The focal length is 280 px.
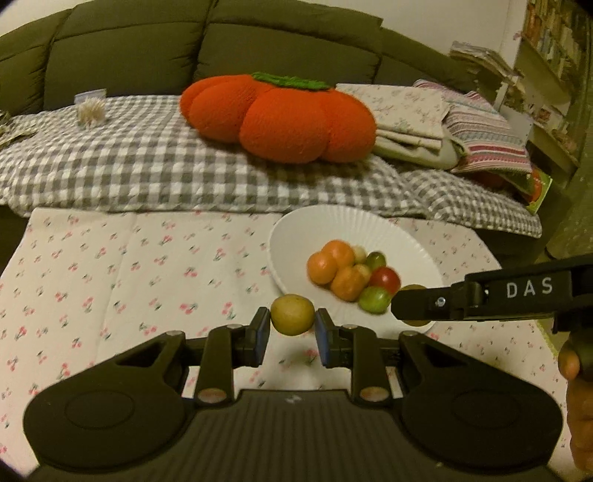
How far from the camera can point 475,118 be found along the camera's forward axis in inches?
23.22

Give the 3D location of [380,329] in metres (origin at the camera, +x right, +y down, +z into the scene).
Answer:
(0.085, 0.079, 0.252)

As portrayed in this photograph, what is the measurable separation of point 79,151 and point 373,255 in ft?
1.526

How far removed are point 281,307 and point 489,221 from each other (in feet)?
2.082

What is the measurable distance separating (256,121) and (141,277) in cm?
25.0

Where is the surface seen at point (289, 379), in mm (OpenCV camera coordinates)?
(-3, 115, 226)

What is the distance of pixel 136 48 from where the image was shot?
583mm

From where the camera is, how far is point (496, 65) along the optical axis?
75.5cm

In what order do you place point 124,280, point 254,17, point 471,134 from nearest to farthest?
point 124,280
point 471,134
point 254,17

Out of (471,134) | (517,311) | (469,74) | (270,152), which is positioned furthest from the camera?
(469,74)

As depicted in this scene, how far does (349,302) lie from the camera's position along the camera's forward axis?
30.1cm

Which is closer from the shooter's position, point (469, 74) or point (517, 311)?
point (517, 311)

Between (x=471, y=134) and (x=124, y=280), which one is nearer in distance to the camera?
(x=124, y=280)

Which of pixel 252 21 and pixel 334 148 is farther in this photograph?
pixel 252 21

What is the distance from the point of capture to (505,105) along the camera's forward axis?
108.4 centimetres

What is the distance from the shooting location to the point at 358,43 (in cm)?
72.6

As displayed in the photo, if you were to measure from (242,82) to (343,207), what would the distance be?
26.3cm

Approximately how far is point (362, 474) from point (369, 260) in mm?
302

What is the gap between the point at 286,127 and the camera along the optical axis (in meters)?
0.358

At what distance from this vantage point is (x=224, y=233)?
1.147 ft

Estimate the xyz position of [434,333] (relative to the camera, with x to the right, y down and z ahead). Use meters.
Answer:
(0.170, 0.101, 0.290)

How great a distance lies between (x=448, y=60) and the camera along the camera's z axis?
846 millimetres

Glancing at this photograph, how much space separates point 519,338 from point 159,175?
1.929 ft
